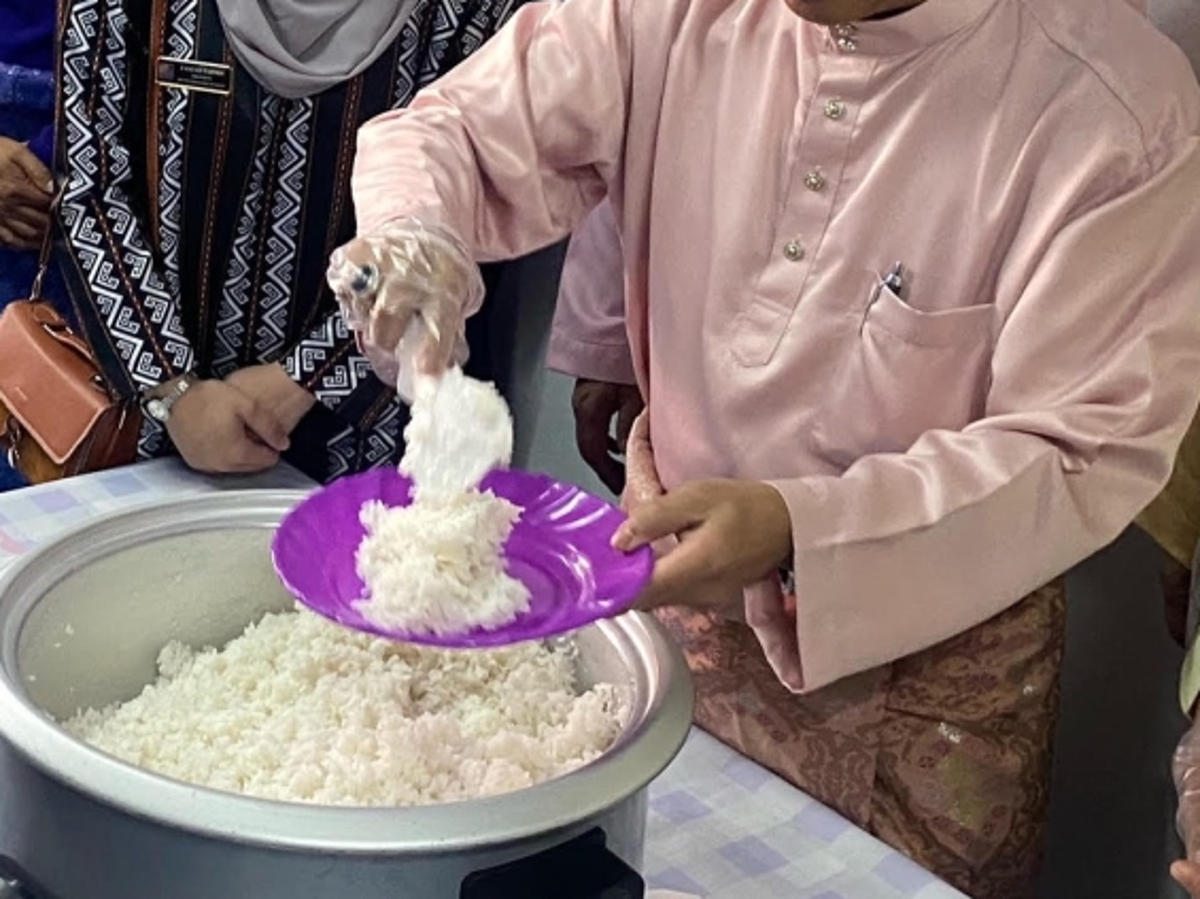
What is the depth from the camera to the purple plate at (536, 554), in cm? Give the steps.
Opposite edges: (271, 554), (653, 561)
Physical size parallel to the image plane ≈ 24.4 cm
Size in pixels = √((653 − 271)² + (561 − 554)²) = 382 px
Focal length ≈ 1980 px
Depth = focal length × physical size ÷ size in pixels = 1980 × 24.4 ÷ 382 = 126.5 cm
